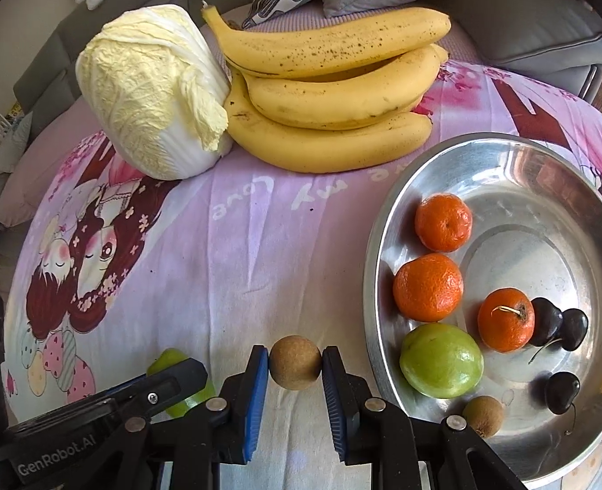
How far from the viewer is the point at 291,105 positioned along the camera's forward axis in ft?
0.567

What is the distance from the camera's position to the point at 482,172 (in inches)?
6.55

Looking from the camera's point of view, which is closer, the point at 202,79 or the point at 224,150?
the point at 202,79

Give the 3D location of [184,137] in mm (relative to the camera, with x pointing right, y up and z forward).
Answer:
(-88, 86, 183)

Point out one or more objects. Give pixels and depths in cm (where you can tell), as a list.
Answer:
- napa cabbage (151, 90): 13.6 cm
- small brown round fruit (296, 361): 11.0 cm
- steel bowl (595, 201)

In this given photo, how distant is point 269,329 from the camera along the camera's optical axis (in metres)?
0.170

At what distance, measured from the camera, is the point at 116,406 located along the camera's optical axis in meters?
0.075

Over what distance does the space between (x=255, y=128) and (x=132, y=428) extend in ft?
0.670

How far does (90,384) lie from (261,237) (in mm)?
228

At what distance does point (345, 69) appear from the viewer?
0.173 metres

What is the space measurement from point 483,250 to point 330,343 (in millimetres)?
123

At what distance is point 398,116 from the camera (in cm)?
19.3

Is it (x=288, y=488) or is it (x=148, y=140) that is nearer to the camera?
(x=288, y=488)

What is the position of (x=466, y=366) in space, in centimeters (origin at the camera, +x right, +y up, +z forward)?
(8.5, -5.7, 10.7)

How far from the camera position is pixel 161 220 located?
0.235 metres

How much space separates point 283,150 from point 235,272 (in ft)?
0.327

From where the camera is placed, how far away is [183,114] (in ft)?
0.544
